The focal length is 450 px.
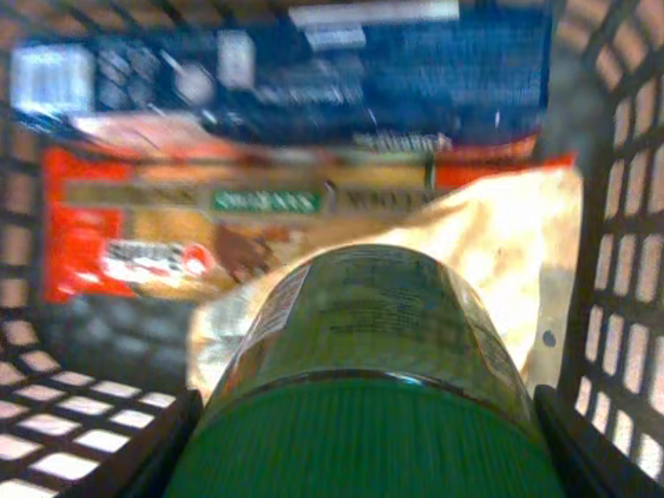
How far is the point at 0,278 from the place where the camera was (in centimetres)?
31.0

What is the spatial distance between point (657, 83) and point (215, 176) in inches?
8.74

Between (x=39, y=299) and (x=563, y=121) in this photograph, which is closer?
(x=563, y=121)

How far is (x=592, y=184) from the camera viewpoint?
21.6 centimetres

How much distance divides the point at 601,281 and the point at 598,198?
43mm

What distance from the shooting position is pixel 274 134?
22.2 cm

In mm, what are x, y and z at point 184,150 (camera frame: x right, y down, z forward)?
(-82, -56, 259)

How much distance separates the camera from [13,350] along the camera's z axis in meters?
0.305

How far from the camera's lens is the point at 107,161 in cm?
29.0

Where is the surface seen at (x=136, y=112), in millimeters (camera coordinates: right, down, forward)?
(-95, -67, 228)

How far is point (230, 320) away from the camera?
0.777 feet

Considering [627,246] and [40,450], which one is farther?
[40,450]

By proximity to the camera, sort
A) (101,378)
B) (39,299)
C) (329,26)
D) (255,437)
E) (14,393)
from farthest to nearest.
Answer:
(39,299)
(101,378)
(14,393)
(329,26)
(255,437)

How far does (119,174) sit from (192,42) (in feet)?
0.367

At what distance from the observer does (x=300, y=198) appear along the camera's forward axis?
249 millimetres

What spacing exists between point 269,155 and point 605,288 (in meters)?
0.182

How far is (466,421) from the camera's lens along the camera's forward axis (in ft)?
0.202
